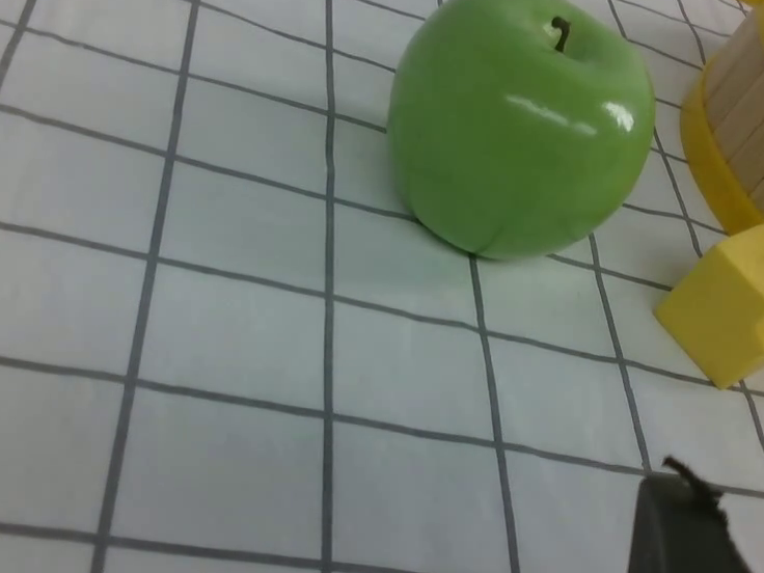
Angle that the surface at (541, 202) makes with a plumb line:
1 deg
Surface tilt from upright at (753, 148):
1 deg
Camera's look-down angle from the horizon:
43 deg
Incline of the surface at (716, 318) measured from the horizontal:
89 deg
